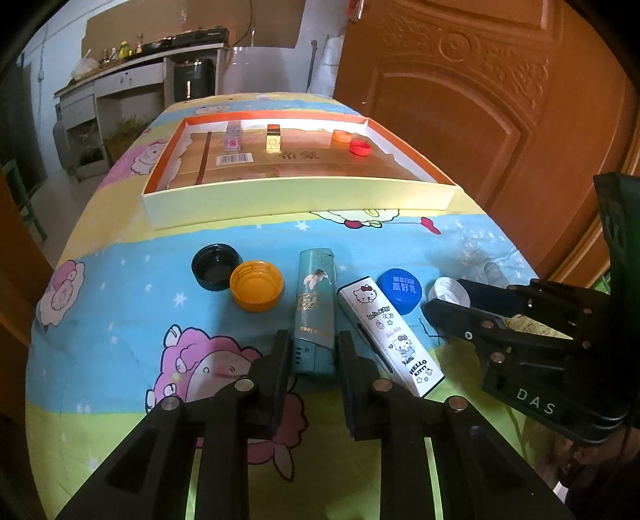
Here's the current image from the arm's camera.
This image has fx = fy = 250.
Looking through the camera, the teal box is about 12.0 centimetres away.
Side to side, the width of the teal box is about 2.0 centimetres.
